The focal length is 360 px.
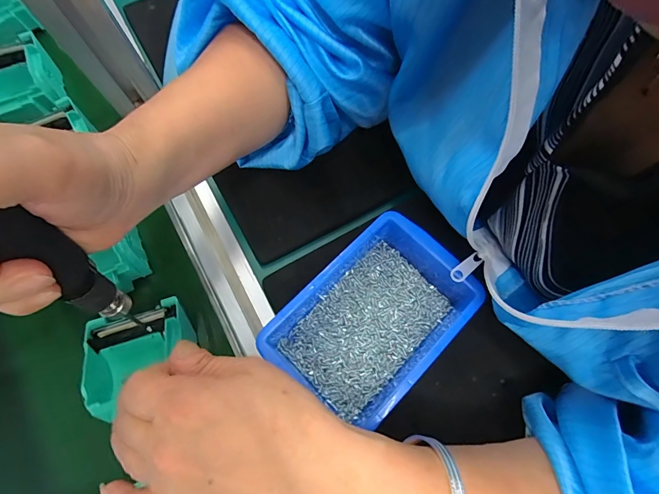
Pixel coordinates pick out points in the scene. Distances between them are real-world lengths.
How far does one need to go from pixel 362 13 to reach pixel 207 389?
254 mm

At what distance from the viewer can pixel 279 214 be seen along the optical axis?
0.335 meters

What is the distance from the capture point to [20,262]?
0.163 metres

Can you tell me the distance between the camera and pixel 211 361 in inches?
8.53

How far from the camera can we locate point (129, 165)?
0.195 m

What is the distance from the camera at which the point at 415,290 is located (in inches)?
11.75

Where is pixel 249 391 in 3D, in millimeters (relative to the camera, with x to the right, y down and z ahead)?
(-42, 76, 189)

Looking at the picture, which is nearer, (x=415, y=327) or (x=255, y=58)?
(x=255, y=58)

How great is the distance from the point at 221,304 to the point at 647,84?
0.322m

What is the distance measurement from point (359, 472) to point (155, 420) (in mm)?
107

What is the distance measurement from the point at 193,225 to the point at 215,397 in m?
0.192

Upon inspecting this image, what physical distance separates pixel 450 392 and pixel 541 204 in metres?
0.165

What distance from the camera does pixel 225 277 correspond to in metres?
0.327

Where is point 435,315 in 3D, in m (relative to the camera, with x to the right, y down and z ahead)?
(0.086, 0.056, 0.295)

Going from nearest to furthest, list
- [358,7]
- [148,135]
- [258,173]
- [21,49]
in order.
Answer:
1. [148,135]
2. [358,7]
3. [258,173]
4. [21,49]

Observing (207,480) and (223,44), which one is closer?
(207,480)

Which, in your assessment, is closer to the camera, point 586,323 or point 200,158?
point 586,323

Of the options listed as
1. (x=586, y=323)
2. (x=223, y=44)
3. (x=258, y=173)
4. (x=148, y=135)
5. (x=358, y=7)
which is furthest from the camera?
(x=258, y=173)

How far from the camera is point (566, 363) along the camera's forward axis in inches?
9.38

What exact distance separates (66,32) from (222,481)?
306 mm

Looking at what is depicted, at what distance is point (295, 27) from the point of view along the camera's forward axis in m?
0.273

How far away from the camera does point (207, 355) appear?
22.0cm

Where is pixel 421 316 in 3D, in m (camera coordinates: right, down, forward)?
(0.074, 0.056, 0.292)
